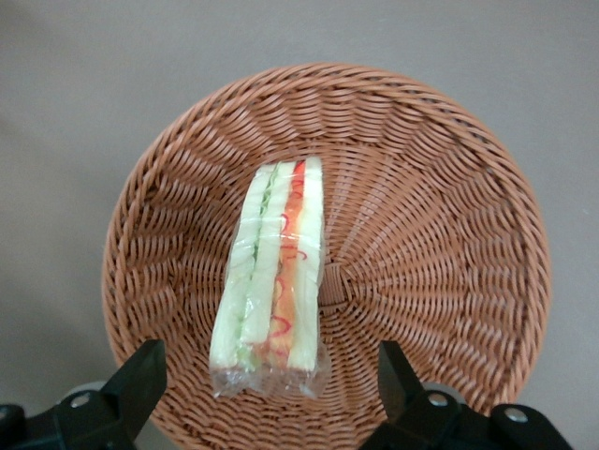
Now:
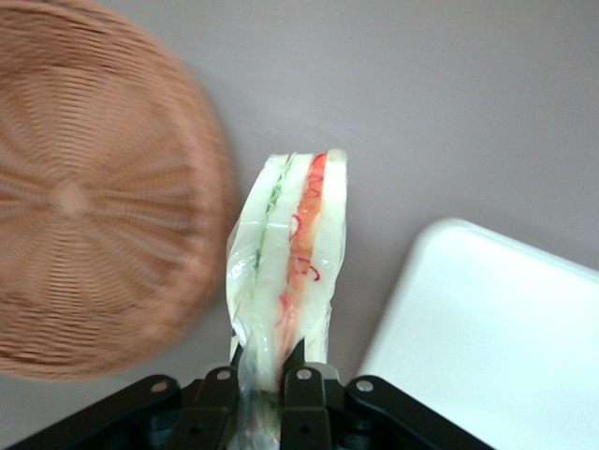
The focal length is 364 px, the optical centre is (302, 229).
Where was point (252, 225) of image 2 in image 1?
moved
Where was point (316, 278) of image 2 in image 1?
moved
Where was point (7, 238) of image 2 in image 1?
hidden
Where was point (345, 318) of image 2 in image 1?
out of view
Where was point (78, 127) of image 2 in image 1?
[357, 211]
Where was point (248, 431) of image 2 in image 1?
moved
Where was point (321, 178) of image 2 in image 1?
moved
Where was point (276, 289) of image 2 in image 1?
moved
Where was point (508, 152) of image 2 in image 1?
out of view
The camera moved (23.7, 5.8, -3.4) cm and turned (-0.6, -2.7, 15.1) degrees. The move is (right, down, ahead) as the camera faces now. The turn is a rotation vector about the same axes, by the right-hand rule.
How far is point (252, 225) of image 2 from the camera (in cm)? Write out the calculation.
In image 1: it moved, so can't triangulate
Depth ≈ 16.1 cm
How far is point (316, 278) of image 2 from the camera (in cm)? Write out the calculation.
In image 1: it moved, so can't triangulate
Depth ≈ 14.6 cm
